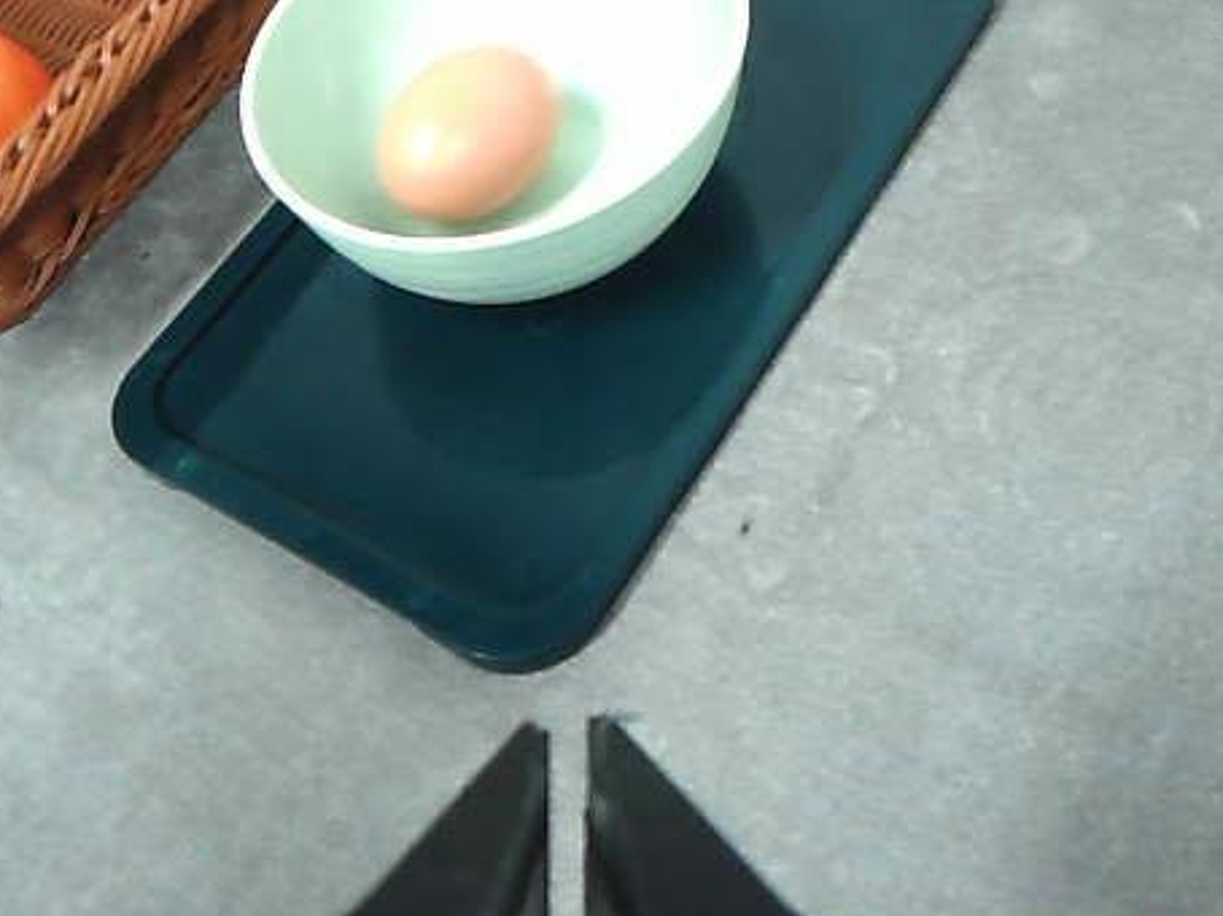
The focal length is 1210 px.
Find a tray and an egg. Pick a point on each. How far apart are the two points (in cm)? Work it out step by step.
Tray: at (478, 464), depth ≈ 32.2 cm
Egg: at (472, 127), depth ≈ 32.7 cm
Gap in the image plane ≈ 9.0 cm
Depth gap = 32.7 − 32.2 = 0.5 cm
Total distance = √(gap in the image plane² + depth gap²) = √(9.0² + 0.5²) = 9.0 cm
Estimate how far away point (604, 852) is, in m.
0.098
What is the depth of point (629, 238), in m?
0.305
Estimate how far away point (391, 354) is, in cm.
34.6
